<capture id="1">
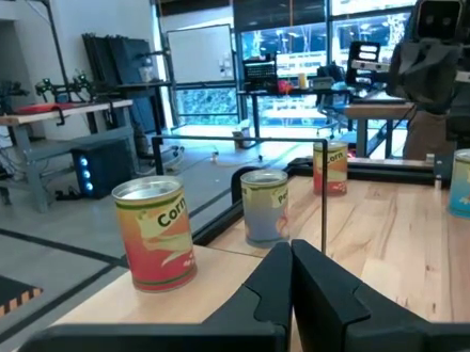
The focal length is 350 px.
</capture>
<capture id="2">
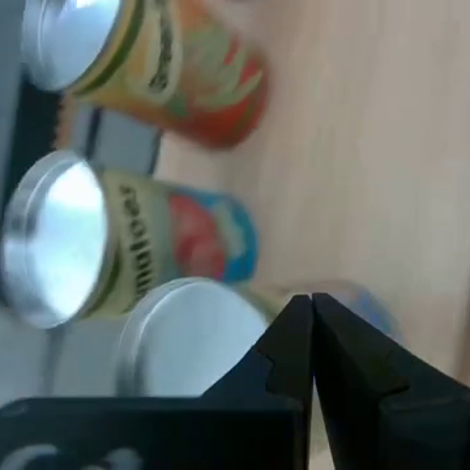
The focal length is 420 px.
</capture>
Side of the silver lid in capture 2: left.
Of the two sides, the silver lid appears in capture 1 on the left.
